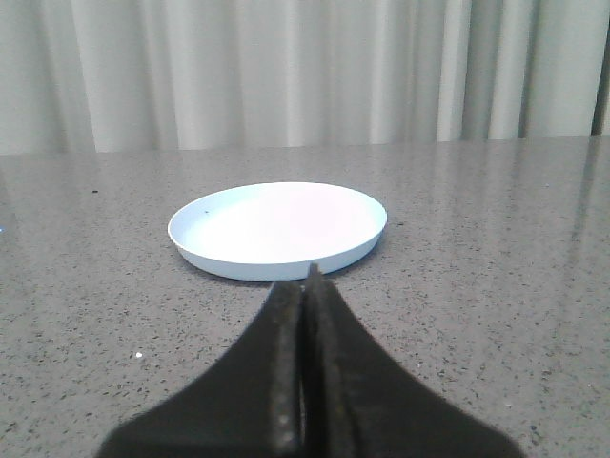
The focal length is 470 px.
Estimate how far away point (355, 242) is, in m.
0.386
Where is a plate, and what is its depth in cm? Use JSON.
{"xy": [257, 233], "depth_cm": 41.7}
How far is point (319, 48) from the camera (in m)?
0.700
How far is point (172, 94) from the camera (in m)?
0.716
